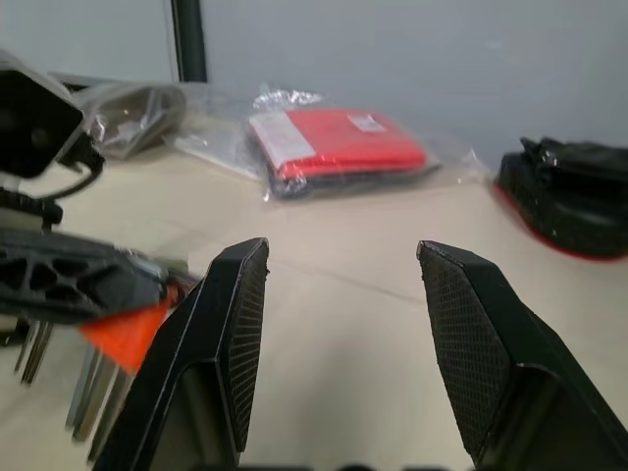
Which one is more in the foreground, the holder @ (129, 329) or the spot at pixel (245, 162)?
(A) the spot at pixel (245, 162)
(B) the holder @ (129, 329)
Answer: B
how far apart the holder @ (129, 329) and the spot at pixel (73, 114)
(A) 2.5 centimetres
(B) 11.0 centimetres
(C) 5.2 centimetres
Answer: B
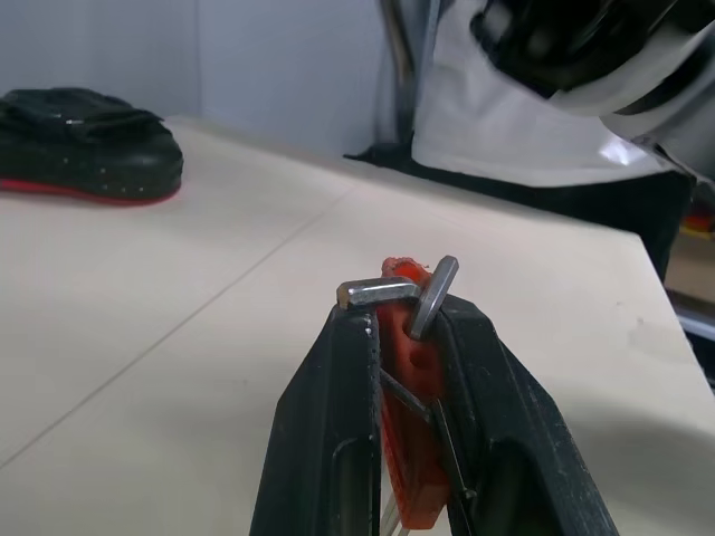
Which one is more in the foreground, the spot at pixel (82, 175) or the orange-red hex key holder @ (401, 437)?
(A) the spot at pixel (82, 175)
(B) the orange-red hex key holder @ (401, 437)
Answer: B
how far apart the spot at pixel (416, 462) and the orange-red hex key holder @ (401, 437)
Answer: 0.5 centimetres.
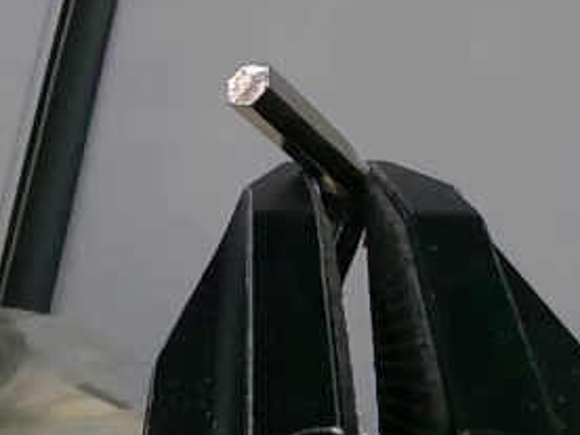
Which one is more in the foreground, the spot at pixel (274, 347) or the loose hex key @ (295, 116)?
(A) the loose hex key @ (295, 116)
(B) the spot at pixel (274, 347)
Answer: B
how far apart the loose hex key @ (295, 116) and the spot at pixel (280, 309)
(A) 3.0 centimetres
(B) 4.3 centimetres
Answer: A
